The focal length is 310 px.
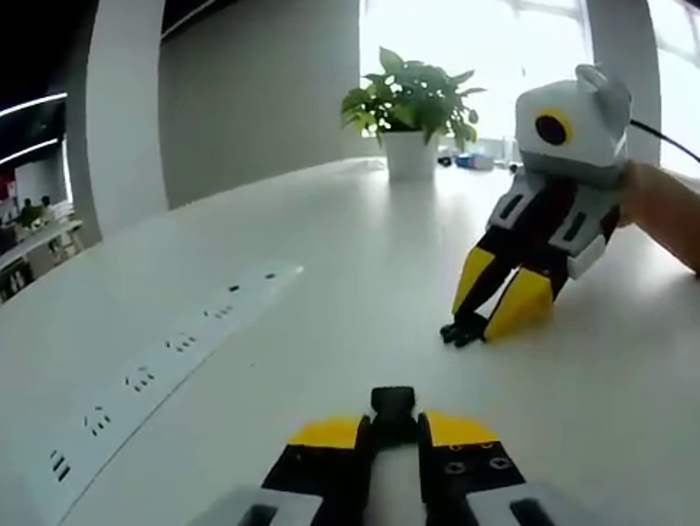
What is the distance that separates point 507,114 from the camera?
5.816 ft

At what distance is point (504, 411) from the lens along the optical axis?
11.7 centimetres

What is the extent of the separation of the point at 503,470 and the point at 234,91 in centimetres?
297.5

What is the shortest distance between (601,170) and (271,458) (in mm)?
241

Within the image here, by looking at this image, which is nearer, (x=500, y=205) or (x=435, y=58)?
(x=500, y=205)

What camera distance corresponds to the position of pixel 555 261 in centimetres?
14.9

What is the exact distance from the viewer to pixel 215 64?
7.365ft

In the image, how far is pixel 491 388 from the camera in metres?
0.132

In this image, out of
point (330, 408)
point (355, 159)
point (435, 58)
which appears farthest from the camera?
point (435, 58)

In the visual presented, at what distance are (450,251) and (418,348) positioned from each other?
15.8 centimetres

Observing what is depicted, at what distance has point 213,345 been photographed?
0.612ft

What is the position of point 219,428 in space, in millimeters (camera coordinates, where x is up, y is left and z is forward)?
(-78, 66, 123)

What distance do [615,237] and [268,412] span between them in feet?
1.552

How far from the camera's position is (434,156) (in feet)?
2.498

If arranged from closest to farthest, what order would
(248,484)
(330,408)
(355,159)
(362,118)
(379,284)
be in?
(248,484) → (330,408) → (379,284) → (362,118) → (355,159)

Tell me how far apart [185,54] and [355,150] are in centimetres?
222.8

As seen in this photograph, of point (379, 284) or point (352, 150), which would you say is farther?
point (352, 150)

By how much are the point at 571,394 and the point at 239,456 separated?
6.42 inches

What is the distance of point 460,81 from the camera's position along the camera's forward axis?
0.664 metres

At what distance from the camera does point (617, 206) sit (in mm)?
139

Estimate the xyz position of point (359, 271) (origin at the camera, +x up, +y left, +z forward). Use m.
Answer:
(-0.008, -0.008, 0.272)

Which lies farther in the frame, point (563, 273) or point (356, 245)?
point (356, 245)

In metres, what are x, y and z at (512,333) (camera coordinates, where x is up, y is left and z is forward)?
(-0.044, -0.101, 0.169)
